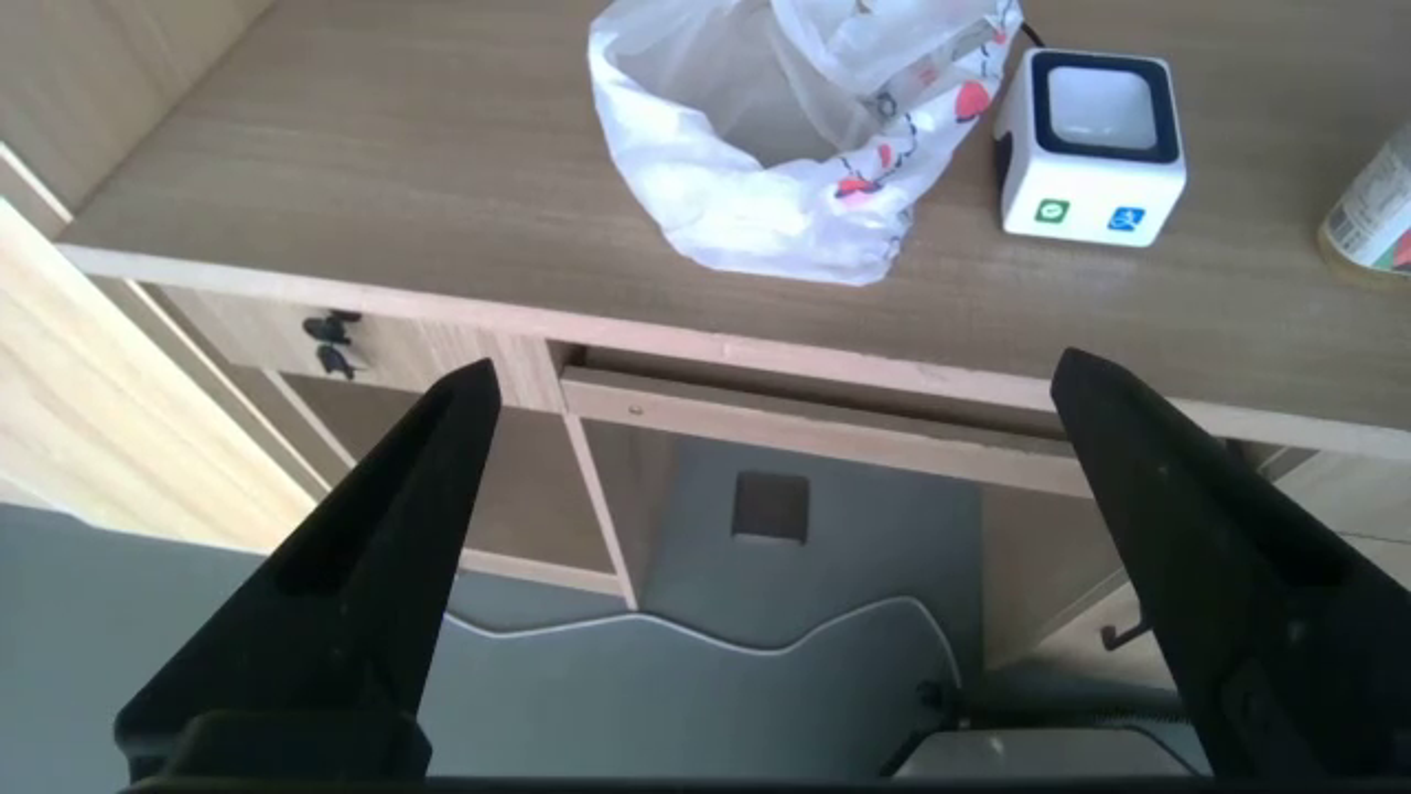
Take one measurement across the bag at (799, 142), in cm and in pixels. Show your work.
Physical size ~ 22.4 cm
Edge pixels: (607, 142), (960, 142)
Size in pixels = 960 - 607 = 353 px
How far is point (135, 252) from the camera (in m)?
0.467
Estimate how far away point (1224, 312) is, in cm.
44.7
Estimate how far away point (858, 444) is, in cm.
54.1
